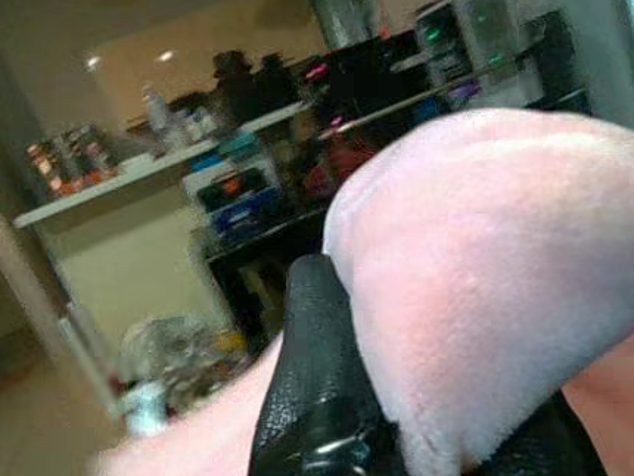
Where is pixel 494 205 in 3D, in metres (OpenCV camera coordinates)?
(0.018, -0.003, 0.059)

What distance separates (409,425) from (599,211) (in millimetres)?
28

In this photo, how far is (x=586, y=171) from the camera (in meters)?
0.059

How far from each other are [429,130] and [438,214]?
0.017m

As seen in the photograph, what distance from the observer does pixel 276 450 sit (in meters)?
0.061

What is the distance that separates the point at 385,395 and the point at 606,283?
0.024 metres

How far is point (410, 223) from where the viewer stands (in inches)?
2.51

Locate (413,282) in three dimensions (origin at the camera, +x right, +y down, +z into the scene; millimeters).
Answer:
(10, 4, 60)

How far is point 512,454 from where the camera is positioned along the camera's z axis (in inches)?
2.37

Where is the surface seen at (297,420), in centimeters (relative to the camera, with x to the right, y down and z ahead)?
(-0.2, 1.9, 6.3)

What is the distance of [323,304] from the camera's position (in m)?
0.076

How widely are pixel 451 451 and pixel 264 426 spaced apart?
21 mm

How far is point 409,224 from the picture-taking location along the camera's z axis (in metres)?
0.064

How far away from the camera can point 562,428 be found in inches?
2.45

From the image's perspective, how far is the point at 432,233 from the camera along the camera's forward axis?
0.200 feet

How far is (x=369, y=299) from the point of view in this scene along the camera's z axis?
0.065 m
